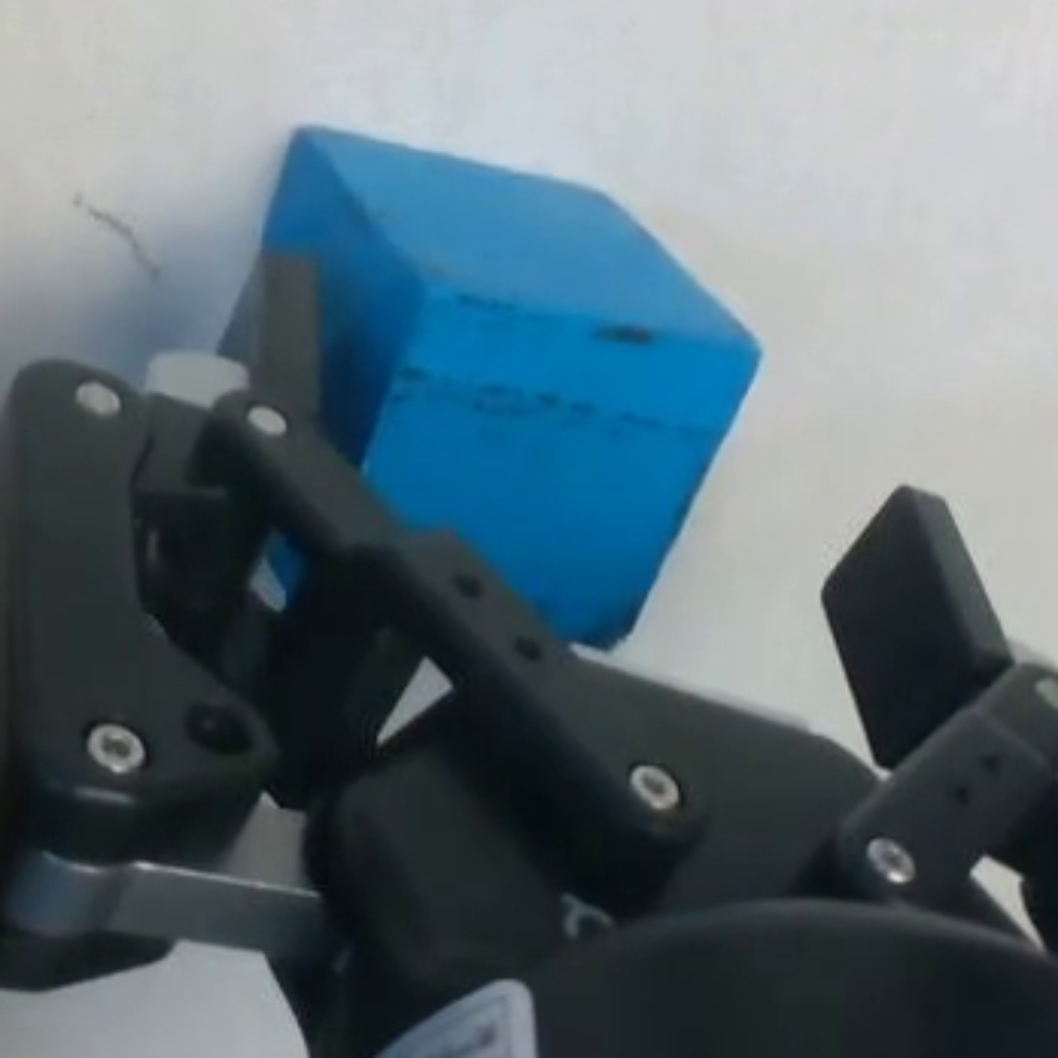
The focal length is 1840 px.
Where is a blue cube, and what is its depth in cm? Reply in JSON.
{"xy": [536, 381], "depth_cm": 21.8}
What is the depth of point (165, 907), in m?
0.144
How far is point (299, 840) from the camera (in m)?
0.151
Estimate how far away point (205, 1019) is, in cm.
34.6
